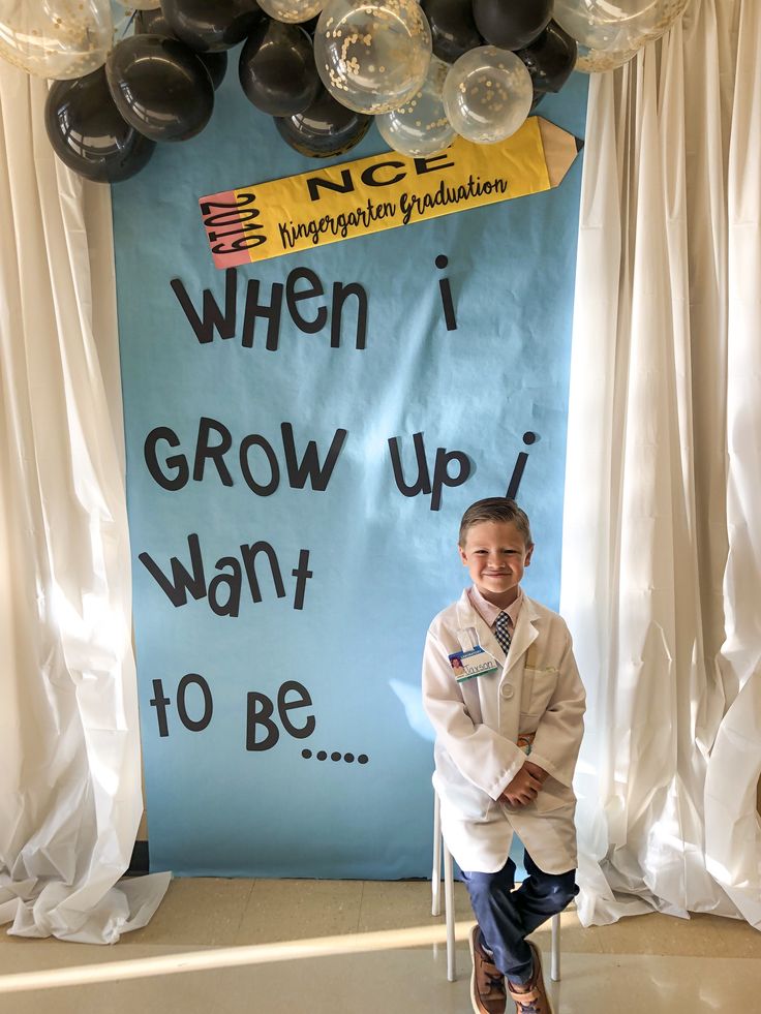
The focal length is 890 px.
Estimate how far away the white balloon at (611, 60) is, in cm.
189.7
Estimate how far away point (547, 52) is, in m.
1.848
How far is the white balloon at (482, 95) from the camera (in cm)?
178.6
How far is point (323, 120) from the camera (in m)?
2.006
